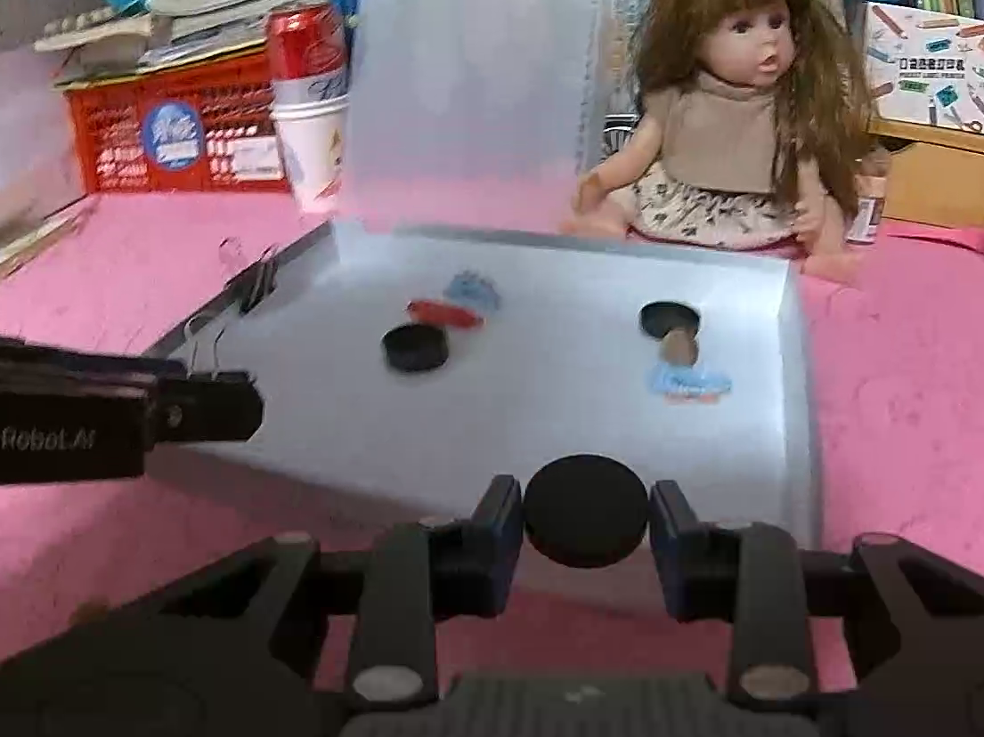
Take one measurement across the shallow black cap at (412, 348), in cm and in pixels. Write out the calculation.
Physical size ≈ 3.3 cm
Opposite edges: (383, 348), (448, 348)
Size in the image = 448 - 383 = 65 px
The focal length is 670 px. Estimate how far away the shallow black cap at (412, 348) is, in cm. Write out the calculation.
Distance from the camera = focal length × physical size / size in the image = 670 × 3.3 / 65 = 34.0 cm
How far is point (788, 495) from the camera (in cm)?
24.0
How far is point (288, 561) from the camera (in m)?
0.08
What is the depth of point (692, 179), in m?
0.47
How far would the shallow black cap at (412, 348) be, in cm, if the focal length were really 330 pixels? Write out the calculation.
Distance from the camera = focal length × physical size / size in the image = 330 × 3.3 / 65 = 16.8 cm
